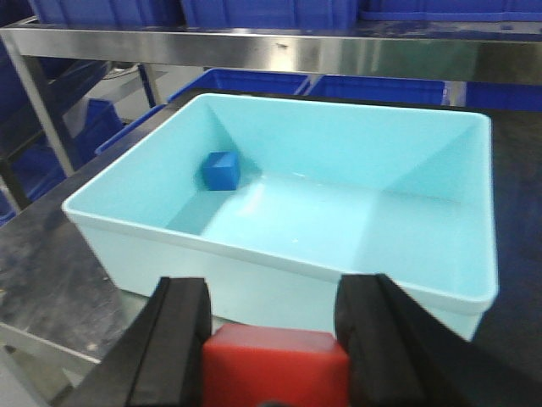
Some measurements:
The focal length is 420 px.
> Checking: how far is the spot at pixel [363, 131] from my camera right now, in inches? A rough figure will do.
18 in.
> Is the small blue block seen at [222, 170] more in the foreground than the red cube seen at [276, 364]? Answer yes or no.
No.
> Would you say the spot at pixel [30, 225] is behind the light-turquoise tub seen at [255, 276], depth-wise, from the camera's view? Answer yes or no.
Yes.
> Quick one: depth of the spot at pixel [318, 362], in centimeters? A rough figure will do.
9 cm.
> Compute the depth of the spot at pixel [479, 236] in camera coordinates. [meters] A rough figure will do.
0.31 m.
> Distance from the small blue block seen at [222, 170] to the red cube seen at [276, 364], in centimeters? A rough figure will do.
41 cm.
